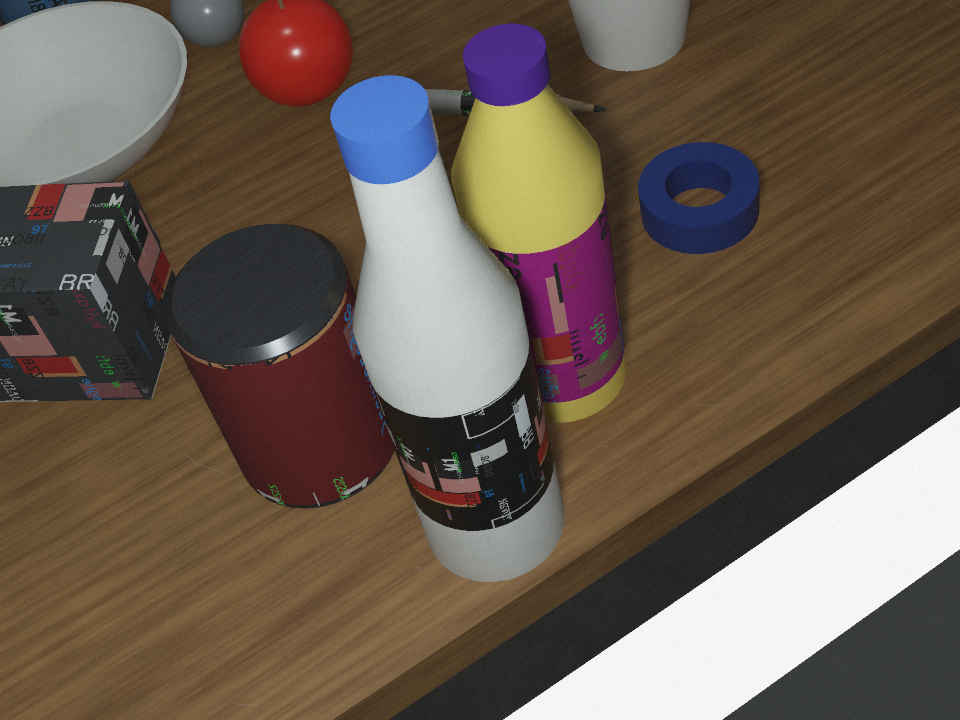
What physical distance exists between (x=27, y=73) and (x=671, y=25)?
37.5 centimetres

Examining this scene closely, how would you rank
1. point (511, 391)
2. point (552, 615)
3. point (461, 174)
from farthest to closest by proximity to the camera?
point (552, 615) > point (461, 174) > point (511, 391)

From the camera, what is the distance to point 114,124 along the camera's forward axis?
800 millimetres

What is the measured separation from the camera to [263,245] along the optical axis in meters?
0.565

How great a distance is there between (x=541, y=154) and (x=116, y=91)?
1.289 ft

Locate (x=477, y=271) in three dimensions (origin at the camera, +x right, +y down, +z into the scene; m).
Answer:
(-0.001, -0.029, 0.463)

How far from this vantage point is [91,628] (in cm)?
59.4

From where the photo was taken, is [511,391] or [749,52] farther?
[749,52]

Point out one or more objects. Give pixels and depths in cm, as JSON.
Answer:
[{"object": "can", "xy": [281, 362], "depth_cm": 53.5}, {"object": "bowl", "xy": [85, 91], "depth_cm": 82.1}]

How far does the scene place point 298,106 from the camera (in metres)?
0.781

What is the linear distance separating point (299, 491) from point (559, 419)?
119mm

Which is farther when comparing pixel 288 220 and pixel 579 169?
pixel 288 220

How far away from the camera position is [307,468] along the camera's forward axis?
587mm

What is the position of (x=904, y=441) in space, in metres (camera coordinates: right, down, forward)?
(0.492, 0.094, 1.618)

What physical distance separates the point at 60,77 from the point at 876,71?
0.464 metres

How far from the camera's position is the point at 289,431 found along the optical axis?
1.859 ft

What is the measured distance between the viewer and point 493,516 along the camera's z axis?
0.540 m

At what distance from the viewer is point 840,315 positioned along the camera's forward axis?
63.5cm
